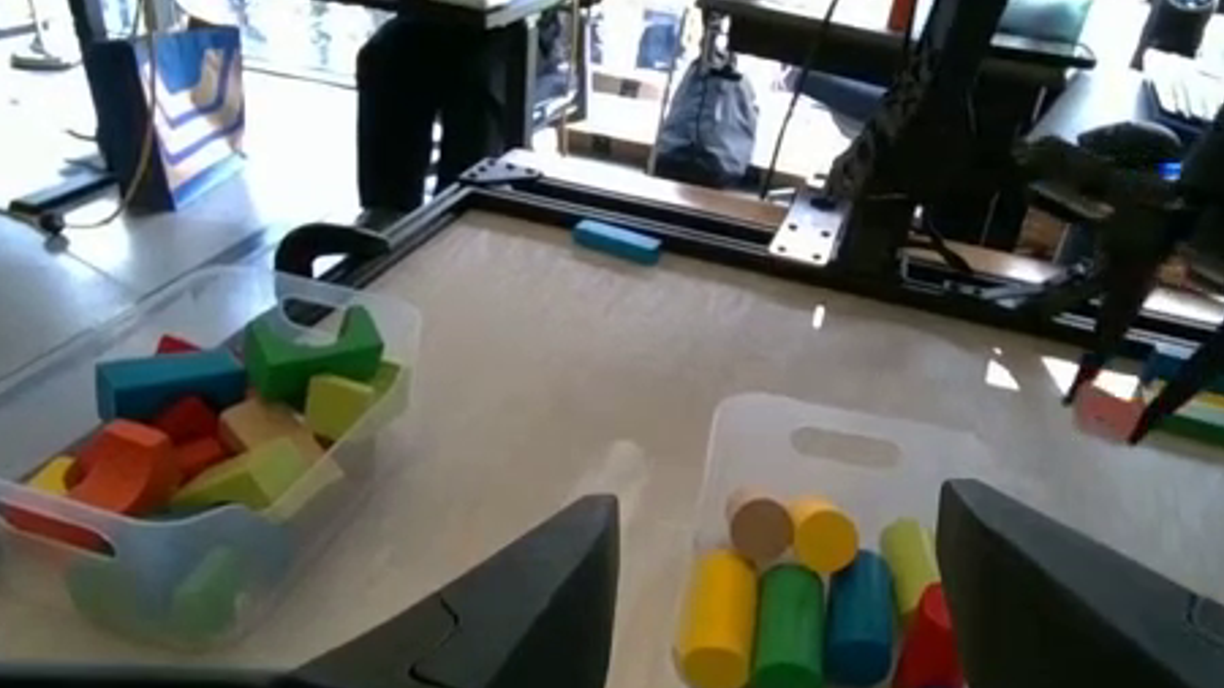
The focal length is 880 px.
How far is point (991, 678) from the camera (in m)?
0.09
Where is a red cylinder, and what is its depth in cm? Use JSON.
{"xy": [926, 673], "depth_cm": 36.4}
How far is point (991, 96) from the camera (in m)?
0.95
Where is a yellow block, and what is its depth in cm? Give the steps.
Position in the image: (716, 637)
Opposite edges: (684, 619), (754, 626)
Apparent size = sqrt((754 - 684)^2 + (626 - 619)^2) = 70 px
Real size: about 3.1 cm
Depth = focal length * real size / apparent size = 880 * 3.1 / 70 = 39.0 cm
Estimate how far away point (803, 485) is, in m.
0.45
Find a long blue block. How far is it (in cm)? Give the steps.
Position in the image: (860, 591)
Opposite edges: (859, 550), (859, 686)
Apparent size = 686 - 550 = 136 px
Real size: about 6.4 cm
Depth = focal length * real size / apparent size = 880 * 6.4 / 136 = 41.4 cm
